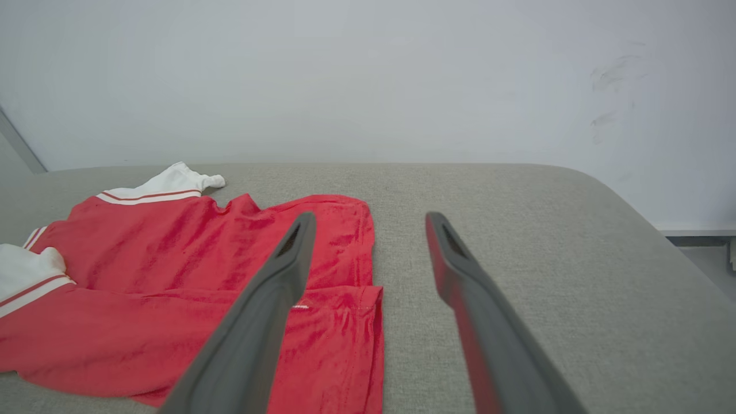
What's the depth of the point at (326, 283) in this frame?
0.262 meters

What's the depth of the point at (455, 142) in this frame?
0.621 meters

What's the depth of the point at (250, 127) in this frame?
0.636 meters

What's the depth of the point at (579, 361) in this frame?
0.209 meters

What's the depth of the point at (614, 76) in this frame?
0.525 meters

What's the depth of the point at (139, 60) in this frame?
0.572 meters

